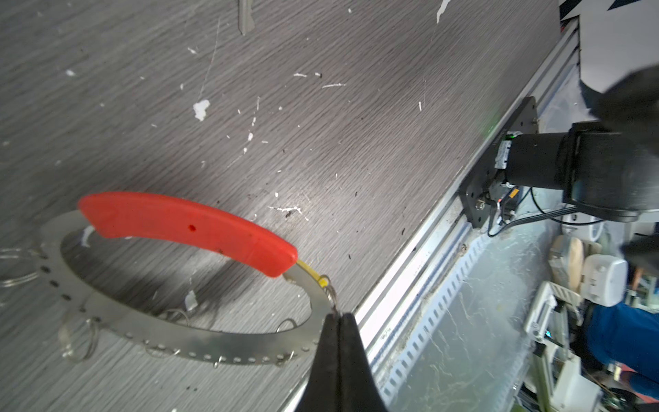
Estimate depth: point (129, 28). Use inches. Roughly 4.3 inches
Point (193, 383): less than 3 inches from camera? No
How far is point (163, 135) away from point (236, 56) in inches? Roughly 2.3 inches
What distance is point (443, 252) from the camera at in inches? Roughly 10.9 inches
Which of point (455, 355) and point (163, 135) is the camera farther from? Point (455, 355)
